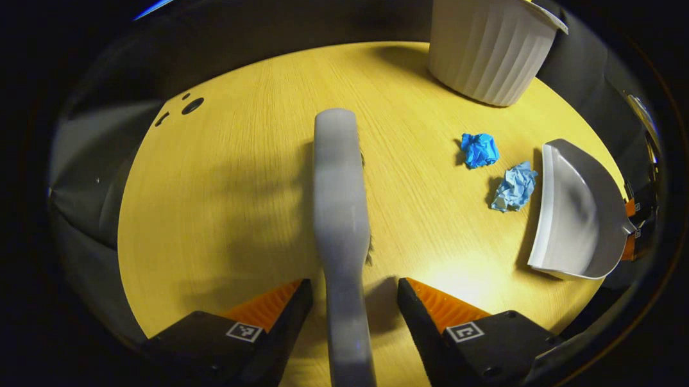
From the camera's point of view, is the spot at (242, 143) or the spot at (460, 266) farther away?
The spot at (242, 143) is further away.
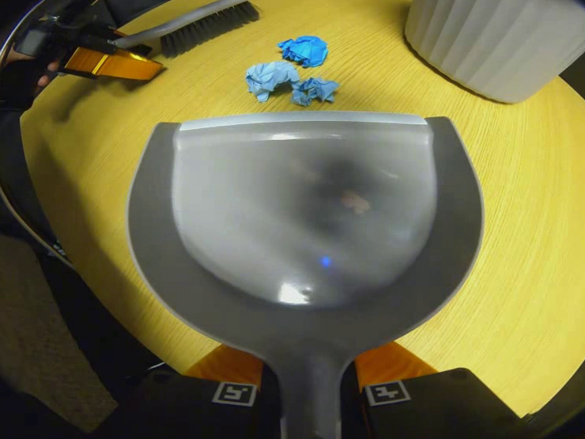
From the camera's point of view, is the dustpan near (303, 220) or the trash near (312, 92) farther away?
The trash is further away.
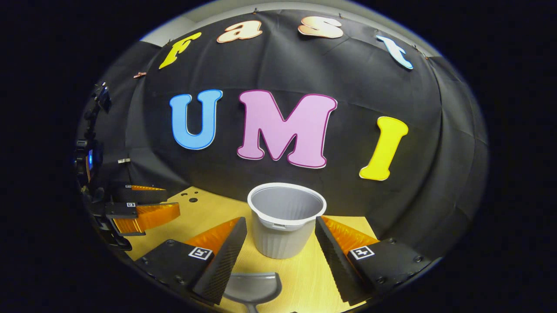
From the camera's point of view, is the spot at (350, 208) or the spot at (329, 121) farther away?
The spot at (350, 208) is further away.
